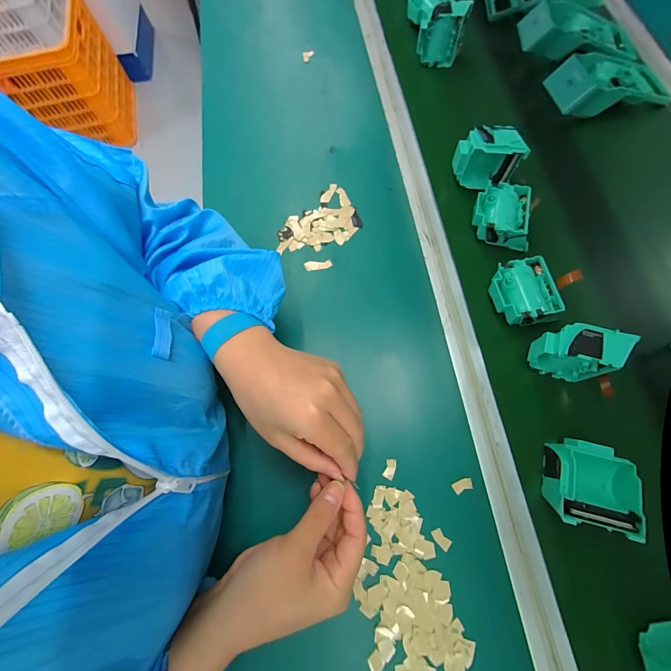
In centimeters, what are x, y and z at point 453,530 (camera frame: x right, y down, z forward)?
(12.0, 19.8, 33.8)

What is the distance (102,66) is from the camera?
1397mm

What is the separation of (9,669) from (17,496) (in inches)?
2.96

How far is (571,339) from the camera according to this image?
33.2 centimetres

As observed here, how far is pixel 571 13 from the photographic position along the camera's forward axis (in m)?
0.570

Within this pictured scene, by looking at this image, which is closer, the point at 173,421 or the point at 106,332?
the point at 106,332

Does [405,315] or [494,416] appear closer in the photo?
[494,416]

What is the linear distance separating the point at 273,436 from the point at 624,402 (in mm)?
405

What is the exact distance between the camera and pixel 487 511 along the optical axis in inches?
13.41

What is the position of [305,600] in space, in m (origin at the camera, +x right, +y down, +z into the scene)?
(-0.021, 0.183, 0.230)

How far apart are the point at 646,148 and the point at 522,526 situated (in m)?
0.583

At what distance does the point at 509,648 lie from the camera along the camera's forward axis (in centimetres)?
30.4

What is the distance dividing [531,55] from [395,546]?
774mm

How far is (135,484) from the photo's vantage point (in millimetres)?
214

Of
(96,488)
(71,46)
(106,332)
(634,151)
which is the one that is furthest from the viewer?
(71,46)

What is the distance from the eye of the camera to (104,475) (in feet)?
0.646

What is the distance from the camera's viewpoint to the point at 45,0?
3.568ft

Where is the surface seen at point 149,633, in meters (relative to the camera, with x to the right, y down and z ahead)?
(-0.117, 0.187, 0.208)

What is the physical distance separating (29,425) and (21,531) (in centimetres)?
5.3

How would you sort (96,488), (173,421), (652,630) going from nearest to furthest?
1. (96,488)
2. (173,421)
3. (652,630)

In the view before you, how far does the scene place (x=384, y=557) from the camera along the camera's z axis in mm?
332

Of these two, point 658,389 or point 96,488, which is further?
point 658,389

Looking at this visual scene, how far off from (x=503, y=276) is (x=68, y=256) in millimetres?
414
